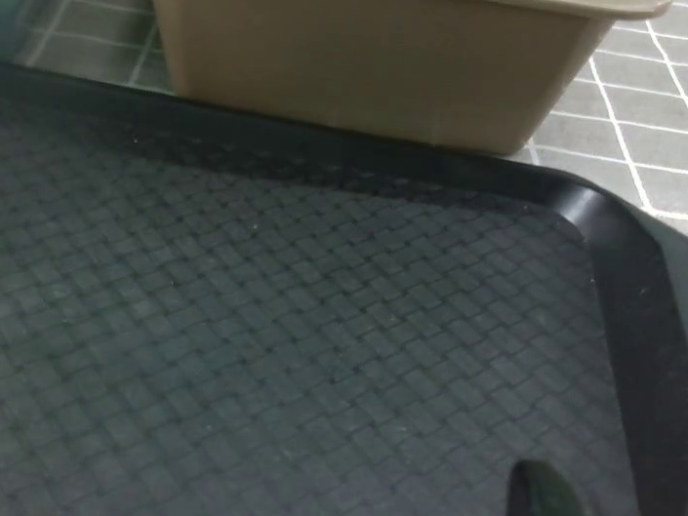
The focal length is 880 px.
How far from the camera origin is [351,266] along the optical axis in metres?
0.33

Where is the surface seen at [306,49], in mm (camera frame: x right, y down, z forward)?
(-15, -85, 362)

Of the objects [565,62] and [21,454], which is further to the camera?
[565,62]

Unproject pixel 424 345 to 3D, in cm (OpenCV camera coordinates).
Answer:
(2.7, 3.0, 30.1)

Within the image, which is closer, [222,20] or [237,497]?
[237,497]

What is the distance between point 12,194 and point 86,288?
5.9 centimetres

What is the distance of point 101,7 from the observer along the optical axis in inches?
18.16

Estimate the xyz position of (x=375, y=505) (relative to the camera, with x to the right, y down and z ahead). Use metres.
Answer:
(0.009, 0.070, 0.249)

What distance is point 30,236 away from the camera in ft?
1.03

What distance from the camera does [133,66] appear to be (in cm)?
42.1

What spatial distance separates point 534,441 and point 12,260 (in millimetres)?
185

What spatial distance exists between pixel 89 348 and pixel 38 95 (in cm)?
14.6

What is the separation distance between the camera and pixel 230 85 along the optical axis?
0.39 metres

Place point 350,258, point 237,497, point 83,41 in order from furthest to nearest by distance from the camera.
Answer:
point 83,41 > point 350,258 > point 237,497

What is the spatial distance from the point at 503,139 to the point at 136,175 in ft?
0.53

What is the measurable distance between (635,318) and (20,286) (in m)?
0.21

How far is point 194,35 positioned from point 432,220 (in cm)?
12.3

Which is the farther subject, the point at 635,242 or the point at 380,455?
the point at 635,242

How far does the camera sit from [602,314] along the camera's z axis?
0.33m

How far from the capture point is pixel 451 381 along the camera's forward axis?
290 mm

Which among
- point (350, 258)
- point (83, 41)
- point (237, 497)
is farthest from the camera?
point (83, 41)

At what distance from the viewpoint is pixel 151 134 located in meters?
0.37

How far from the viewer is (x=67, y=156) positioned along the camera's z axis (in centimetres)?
35.2
